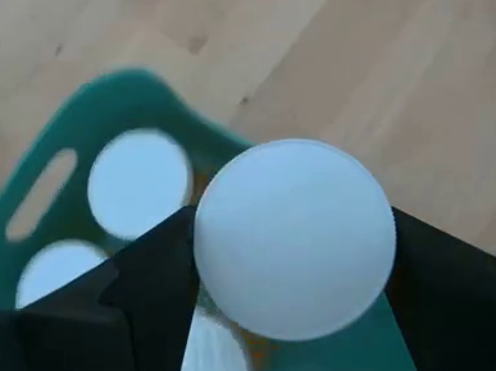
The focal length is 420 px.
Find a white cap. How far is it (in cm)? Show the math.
Pixel: (295, 232)
Endpoints: (294, 140), (294, 339)
Span in pixels = 339 - 140 = 199 px
Real span: about 4.5 cm
Depth = focal length * real span / span in pixels = 420 * 4.5 / 199 = 9.5 cm
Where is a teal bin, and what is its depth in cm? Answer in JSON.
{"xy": [124, 102], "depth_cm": 18.0}
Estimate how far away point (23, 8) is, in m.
0.291
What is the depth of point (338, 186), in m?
0.096
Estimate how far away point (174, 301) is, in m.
0.082
